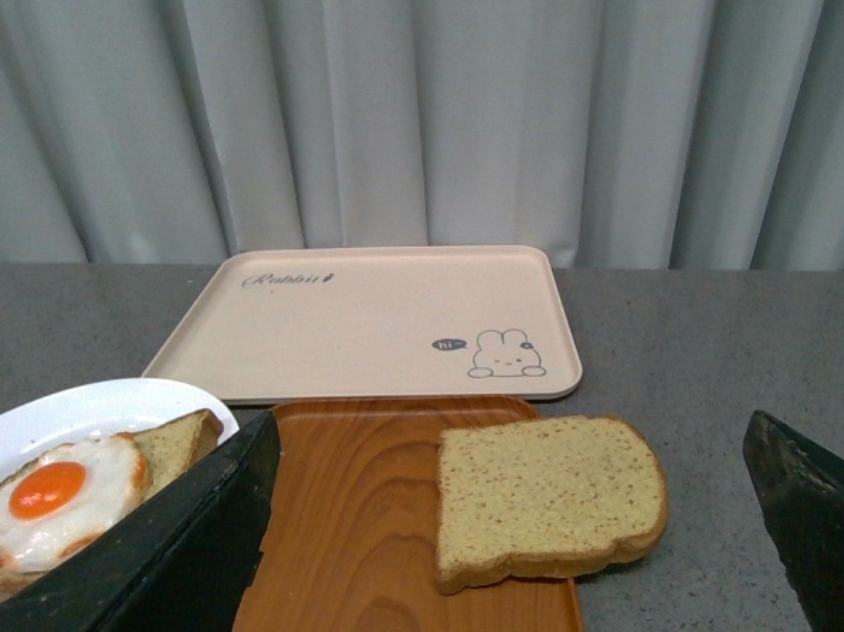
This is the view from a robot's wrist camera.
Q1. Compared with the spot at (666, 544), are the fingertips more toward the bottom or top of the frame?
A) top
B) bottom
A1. A

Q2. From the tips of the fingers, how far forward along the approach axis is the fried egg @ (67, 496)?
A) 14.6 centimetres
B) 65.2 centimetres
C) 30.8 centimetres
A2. A

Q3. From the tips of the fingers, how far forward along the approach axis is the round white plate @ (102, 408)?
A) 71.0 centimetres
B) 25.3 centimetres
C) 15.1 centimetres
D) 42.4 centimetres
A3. B

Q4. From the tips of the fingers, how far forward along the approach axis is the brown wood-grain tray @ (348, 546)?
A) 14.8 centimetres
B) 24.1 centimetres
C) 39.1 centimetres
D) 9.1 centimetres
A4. A

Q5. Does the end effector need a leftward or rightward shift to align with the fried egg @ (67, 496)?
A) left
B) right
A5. A

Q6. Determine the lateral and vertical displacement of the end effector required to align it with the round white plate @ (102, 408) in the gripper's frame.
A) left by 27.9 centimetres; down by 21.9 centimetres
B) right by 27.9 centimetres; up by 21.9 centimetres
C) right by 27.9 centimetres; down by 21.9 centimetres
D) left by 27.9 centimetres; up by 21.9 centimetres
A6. A

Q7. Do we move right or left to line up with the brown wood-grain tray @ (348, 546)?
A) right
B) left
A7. B

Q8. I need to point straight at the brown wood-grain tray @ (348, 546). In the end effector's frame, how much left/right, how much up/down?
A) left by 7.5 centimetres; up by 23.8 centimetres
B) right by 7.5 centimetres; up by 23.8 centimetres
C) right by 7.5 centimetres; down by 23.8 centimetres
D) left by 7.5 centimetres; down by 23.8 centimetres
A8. D

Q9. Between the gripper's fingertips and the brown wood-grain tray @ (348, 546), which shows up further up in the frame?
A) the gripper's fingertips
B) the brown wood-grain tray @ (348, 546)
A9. A

